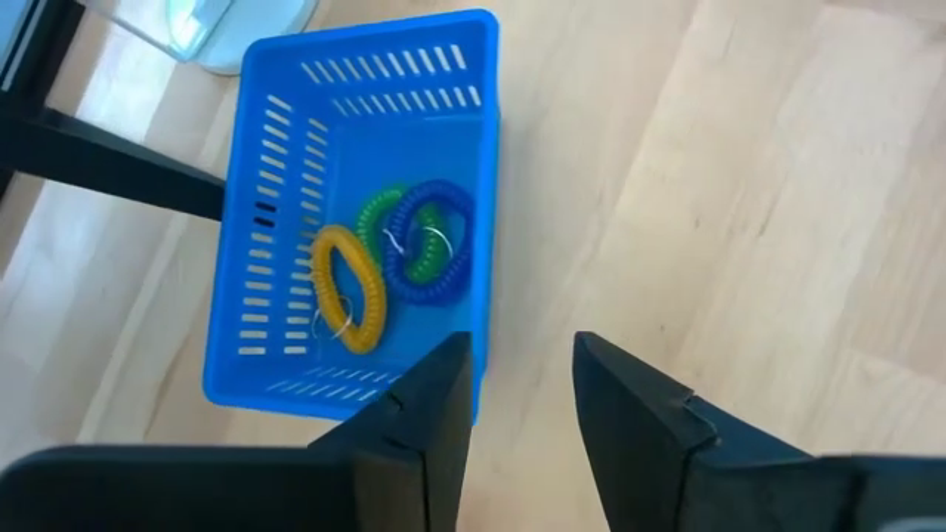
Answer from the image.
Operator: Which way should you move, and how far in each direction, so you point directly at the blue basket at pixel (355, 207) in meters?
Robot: Left 0.072 m, up 0.003 m.
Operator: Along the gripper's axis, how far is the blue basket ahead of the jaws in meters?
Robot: 0.142 m.
